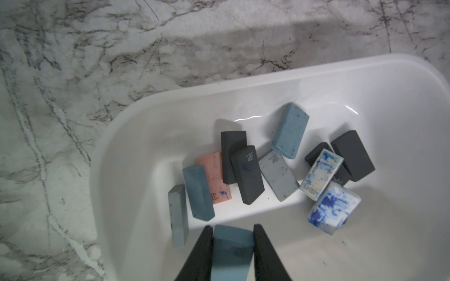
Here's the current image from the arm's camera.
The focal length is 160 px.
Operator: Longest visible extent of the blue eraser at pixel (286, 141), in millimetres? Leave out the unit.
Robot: 44
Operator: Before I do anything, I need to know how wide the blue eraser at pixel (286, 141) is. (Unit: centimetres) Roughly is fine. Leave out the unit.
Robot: 2
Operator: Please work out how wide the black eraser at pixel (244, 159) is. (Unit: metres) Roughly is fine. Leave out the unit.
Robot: 0.02
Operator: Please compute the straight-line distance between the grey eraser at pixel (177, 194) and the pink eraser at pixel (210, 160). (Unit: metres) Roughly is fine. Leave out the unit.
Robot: 0.04
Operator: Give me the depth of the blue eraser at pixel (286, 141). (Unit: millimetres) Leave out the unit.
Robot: 141
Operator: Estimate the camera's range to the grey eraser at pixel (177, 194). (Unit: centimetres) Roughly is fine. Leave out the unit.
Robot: 13
